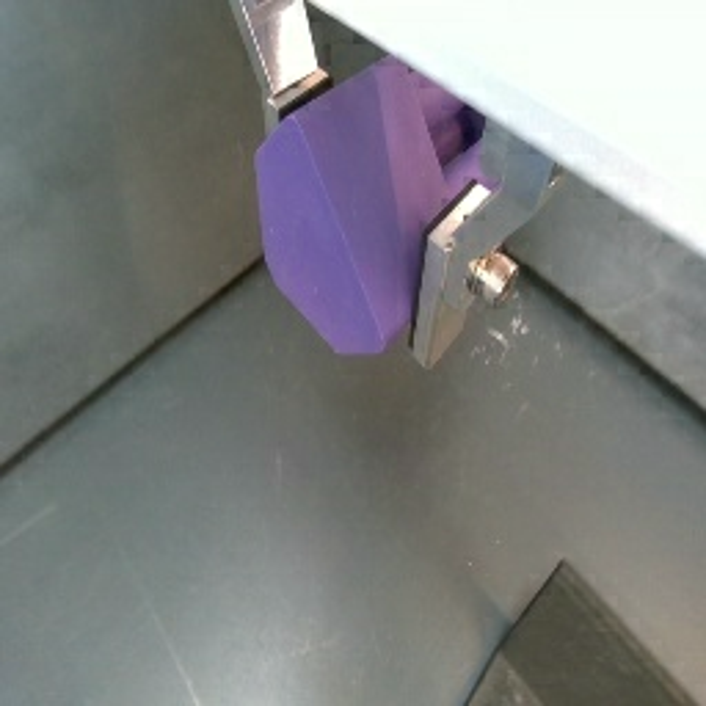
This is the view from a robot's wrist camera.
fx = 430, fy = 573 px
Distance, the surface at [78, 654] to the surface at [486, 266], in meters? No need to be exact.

0.20 m

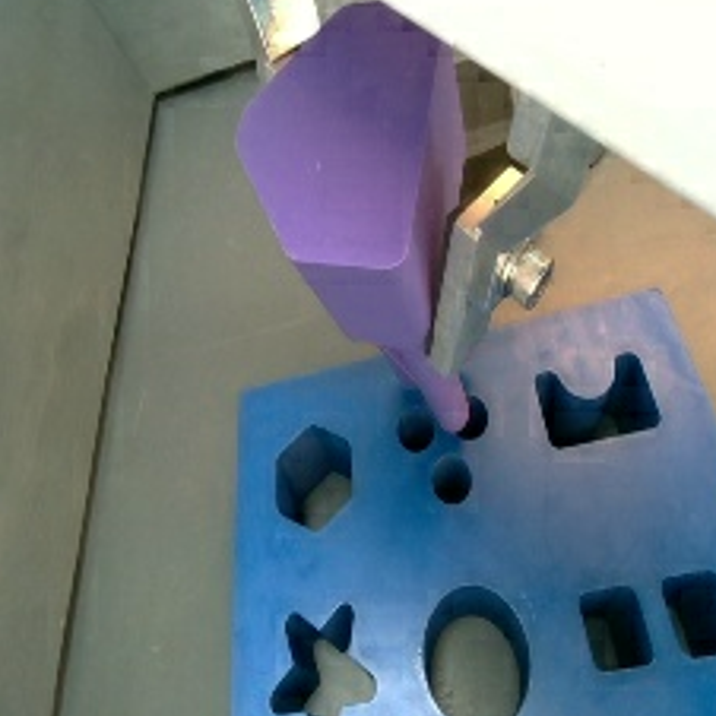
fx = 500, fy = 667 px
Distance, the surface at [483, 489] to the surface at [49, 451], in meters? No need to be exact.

0.27 m

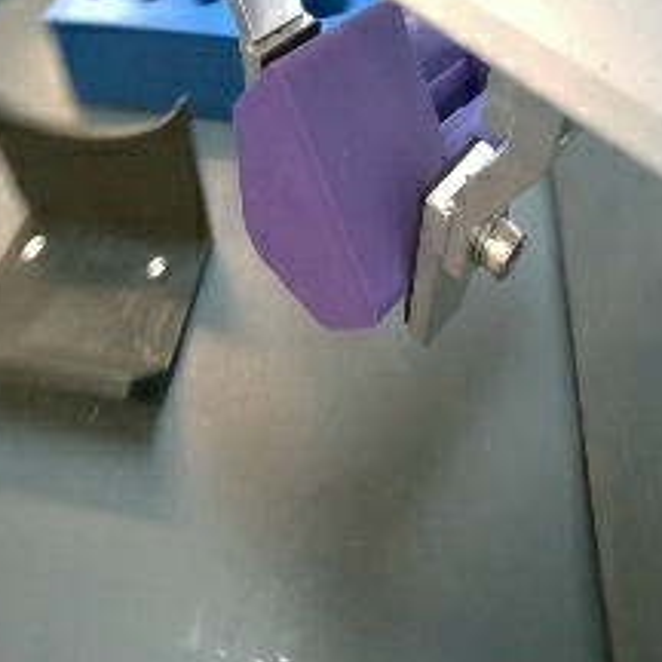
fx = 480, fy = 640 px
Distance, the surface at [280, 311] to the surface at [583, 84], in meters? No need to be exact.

0.22 m

